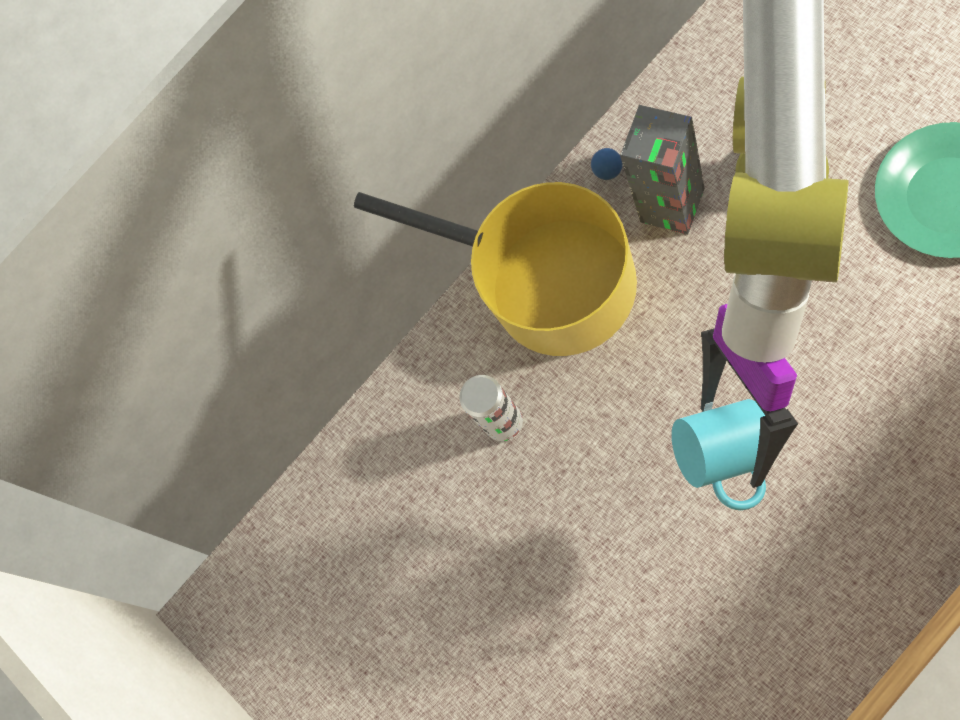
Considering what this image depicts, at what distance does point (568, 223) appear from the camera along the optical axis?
1776 millimetres

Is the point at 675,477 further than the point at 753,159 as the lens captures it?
Yes

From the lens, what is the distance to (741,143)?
1.548m

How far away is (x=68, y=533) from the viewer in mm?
2680

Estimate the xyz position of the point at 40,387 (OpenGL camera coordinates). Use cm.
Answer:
(-59.0, -3.7, -176.4)

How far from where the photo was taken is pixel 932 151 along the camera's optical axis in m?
1.682

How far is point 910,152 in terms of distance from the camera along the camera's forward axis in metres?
1.682

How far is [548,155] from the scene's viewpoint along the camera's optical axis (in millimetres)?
2472

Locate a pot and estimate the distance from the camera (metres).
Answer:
(543, 264), 1.767 metres

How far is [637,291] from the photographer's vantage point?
172.9 cm

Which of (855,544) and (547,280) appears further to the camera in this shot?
(547,280)

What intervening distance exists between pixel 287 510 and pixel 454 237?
0.427 metres

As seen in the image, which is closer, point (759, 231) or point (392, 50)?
point (759, 231)

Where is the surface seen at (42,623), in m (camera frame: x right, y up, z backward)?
(-0.463, -0.279, -1.391)

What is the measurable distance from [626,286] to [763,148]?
0.519 meters

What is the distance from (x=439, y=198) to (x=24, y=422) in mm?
812

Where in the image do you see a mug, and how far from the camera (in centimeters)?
(719, 448), 136.2 centimeters

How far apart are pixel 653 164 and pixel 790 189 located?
0.432m

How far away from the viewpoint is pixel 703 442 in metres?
1.360
